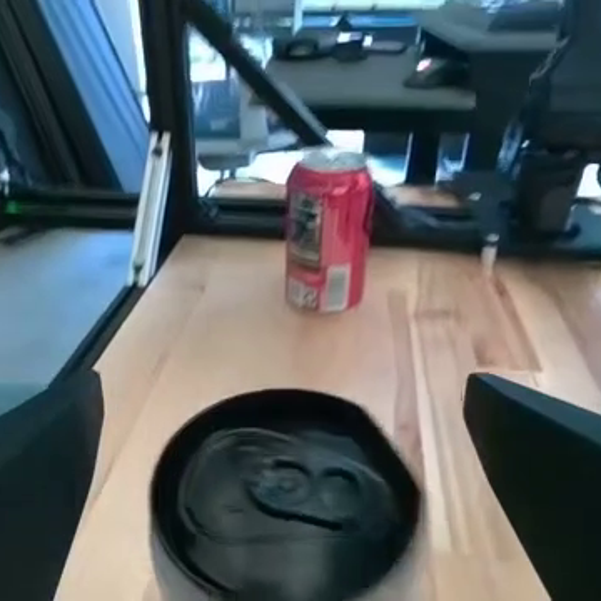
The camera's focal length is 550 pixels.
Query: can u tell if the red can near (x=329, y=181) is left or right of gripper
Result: Right
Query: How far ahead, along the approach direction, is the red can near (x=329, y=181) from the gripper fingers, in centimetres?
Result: 29.3cm
